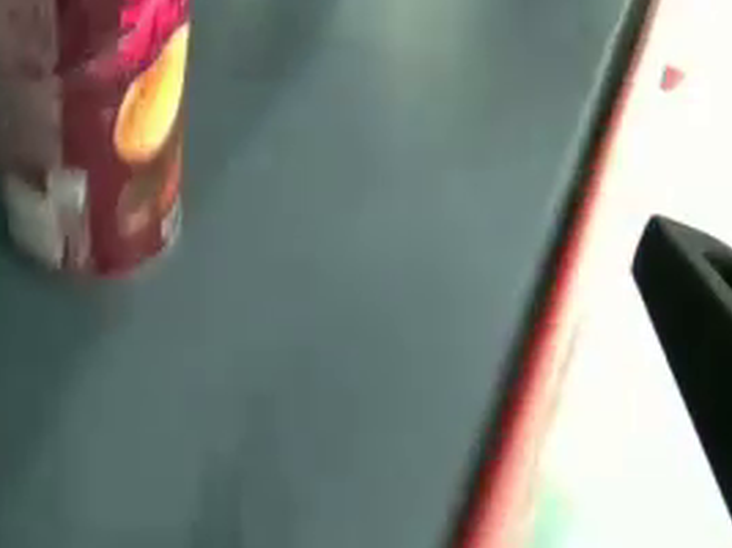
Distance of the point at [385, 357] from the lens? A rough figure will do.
That's 326 mm.

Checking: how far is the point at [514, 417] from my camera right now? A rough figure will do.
It's roughly 322 mm from the lens.

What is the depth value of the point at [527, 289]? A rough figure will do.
Around 354 mm.

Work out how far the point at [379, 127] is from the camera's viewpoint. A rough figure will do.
I'd estimate 396 mm.

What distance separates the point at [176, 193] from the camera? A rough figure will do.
About 328 mm.

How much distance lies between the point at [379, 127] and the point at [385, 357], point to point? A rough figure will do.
Around 117 mm, point to point.

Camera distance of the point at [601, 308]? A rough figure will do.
381 mm.

